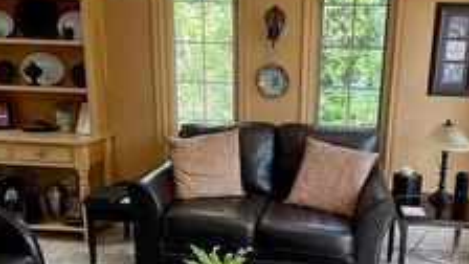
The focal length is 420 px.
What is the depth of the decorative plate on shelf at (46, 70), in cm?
330.5
